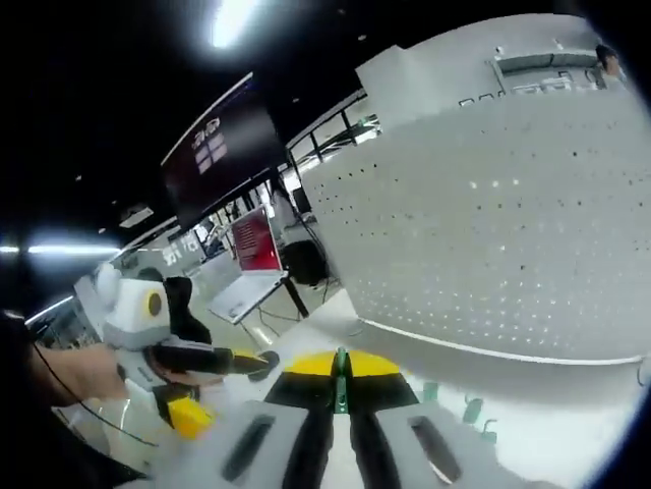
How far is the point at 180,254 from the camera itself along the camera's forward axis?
4.58 m

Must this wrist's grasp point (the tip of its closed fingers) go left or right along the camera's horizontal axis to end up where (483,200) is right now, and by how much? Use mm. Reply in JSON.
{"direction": "right", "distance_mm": 152}

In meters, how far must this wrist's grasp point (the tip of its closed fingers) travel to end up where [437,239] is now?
0.20

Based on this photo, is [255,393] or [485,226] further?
[255,393]

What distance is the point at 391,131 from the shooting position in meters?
0.24

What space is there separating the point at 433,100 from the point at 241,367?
2.84m

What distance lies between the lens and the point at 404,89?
2023 mm

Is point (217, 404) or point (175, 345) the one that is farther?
point (217, 404)

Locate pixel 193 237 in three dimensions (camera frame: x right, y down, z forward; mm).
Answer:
(-3947, -338, 4890)

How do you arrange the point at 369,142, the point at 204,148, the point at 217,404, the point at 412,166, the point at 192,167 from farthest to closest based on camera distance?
the point at 192,167 > the point at 204,148 > the point at 217,404 > the point at 369,142 > the point at 412,166

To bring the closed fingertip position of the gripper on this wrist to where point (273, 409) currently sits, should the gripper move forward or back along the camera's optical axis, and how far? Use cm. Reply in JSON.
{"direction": "back", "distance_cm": 7.6}

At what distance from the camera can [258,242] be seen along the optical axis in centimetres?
75.7

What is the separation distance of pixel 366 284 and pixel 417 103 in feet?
8.56

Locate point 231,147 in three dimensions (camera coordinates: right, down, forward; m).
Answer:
(-0.337, -0.323, 0.558)

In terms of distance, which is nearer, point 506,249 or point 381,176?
point 506,249

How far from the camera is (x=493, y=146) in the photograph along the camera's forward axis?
6.29 inches

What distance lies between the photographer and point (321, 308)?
25.93 inches

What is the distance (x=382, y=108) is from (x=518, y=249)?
9.432ft

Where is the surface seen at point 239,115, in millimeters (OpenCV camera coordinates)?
(-303, -411, 511)

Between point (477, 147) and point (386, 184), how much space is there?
141 millimetres

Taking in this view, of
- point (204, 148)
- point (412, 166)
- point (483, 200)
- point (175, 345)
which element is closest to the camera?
point (175, 345)

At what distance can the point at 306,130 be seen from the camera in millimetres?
4383

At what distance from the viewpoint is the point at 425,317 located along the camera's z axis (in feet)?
1.17

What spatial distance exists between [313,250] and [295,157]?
3.51m

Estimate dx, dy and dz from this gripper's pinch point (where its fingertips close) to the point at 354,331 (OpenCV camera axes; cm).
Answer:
(2.6, 14.2, 37.0)

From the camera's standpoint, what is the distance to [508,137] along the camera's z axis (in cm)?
14.3

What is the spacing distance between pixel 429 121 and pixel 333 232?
0.28 metres
